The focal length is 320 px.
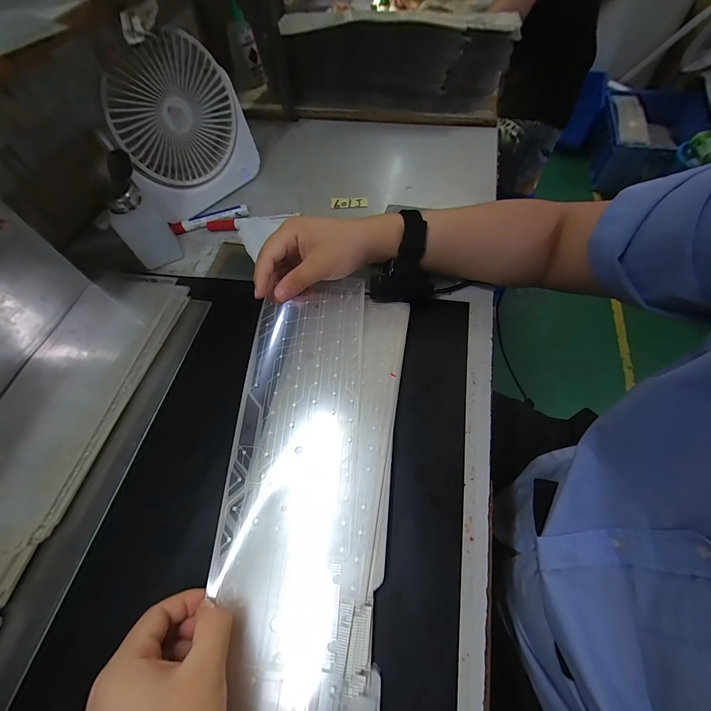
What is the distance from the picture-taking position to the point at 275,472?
11.23 inches

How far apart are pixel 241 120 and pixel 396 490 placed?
0.539 meters

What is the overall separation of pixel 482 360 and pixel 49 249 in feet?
1.686

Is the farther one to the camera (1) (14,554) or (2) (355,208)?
(2) (355,208)

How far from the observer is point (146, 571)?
0.290 meters

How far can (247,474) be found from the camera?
0.923 ft

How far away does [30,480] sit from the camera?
0.314m

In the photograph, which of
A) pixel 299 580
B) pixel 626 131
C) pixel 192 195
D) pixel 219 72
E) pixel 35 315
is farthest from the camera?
pixel 626 131

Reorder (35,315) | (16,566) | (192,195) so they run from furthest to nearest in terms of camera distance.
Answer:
1. (192,195)
2. (35,315)
3. (16,566)

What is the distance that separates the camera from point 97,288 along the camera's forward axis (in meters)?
0.425

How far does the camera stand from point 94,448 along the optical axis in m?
0.317

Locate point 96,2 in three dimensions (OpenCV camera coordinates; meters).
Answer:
(-0.198, -0.269, 0.245)

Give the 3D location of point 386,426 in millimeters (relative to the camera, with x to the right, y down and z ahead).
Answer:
(29, 67, 302)

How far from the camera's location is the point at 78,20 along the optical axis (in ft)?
0.772

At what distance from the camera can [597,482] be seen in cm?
31.4

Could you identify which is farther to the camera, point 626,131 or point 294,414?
point 626,131

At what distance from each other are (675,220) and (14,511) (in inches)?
24.22

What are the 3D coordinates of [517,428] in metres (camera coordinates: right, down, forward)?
(0.271, 0.122, 0.537)

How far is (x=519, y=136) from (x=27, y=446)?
1360 mm

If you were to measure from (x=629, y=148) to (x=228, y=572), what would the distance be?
9.635ft

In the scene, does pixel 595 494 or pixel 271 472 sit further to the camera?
pixel 595 494

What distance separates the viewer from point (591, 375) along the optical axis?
1.295m

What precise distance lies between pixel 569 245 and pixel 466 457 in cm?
25.4
